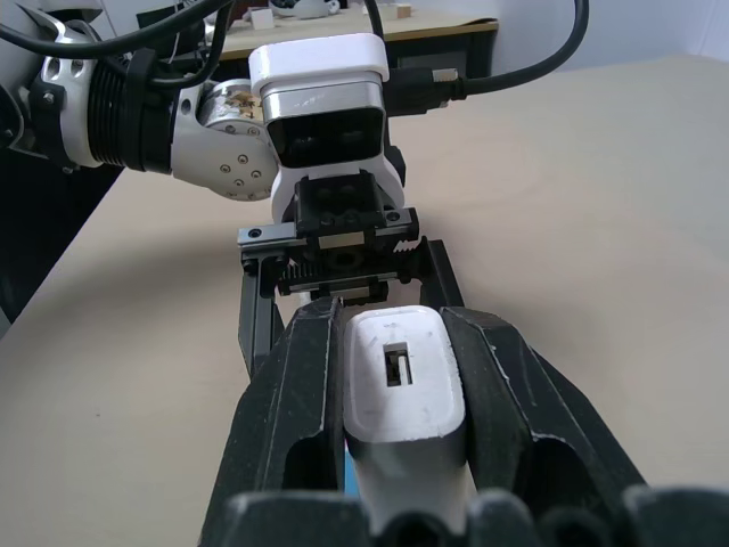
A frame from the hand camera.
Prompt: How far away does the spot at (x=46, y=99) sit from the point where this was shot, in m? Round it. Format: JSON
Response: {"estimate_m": 0.21}

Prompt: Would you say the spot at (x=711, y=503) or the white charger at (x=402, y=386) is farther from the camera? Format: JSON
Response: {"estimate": "white charger at (x=402, y=386)"}

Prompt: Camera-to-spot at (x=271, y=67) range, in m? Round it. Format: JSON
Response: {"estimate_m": 0.15}

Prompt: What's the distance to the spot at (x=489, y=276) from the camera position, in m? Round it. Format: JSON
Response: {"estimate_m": 0.25}

